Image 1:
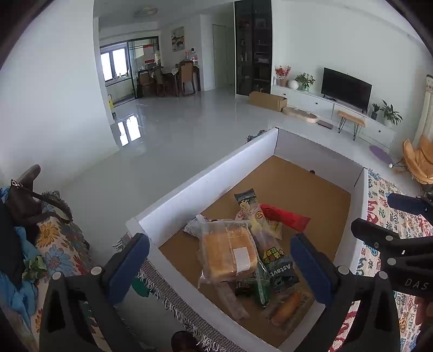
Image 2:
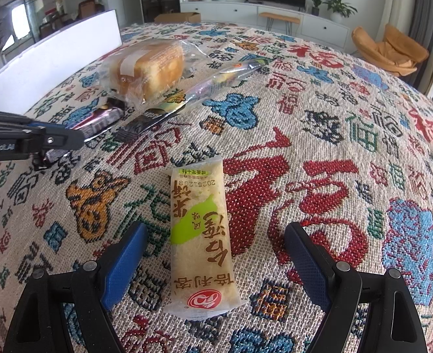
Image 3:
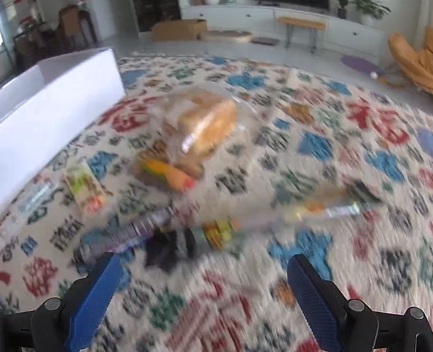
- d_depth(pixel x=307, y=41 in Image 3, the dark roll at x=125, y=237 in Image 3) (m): 1.91
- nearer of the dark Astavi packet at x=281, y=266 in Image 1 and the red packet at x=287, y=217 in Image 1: dark Astavi packet
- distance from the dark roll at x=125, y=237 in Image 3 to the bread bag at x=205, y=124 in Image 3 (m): 0.14
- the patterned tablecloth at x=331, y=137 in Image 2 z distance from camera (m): 0.17
